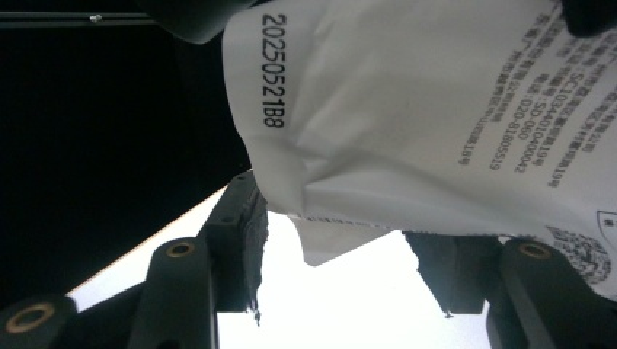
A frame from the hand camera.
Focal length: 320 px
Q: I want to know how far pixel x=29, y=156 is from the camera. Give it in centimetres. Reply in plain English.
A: Measured from the camera, pixel x=29, y=156 is 73.4 centimetres away.
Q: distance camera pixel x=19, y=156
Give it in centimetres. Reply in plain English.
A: Measured from the camera, pixel x=19, y=156 is 71.8 centimetres away.
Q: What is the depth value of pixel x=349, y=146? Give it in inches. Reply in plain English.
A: Seen from the camera, pixel x=349, y=146 lies at a depth of 3.0 inches.
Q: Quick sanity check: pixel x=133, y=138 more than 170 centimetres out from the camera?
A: no
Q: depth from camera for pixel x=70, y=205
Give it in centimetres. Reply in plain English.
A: In camera coordinates, pixel x=70, y=205 has a depth of 80.1 centimetres.
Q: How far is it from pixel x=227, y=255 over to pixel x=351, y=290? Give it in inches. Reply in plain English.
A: In the real scene, pixel x=227, y=255 and pixel x=351, y=290 are separated by 8.5 inches, point to point.
